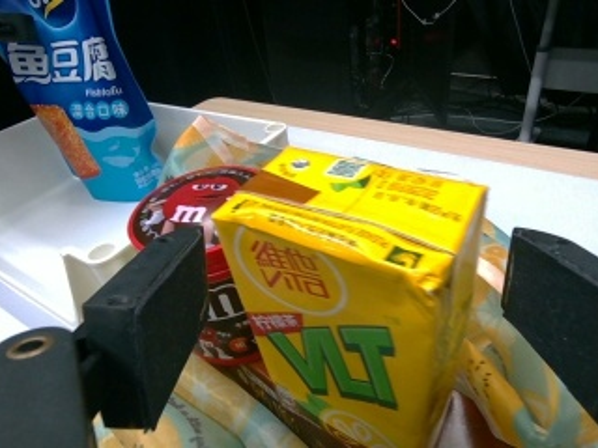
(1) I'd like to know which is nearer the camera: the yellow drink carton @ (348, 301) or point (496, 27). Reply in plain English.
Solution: In the comparison between the yellow drink carton @ (348, 301) and point (496, 27), the closer to the camera is the yellow drink carton @ (348, 301).
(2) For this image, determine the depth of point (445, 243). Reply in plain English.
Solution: The z-distance from the camera to point (445, 243) is 8.8 cm.
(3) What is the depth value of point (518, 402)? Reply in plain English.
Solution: Point (518, 402) lies at roughly 13.9 cm from the camera.
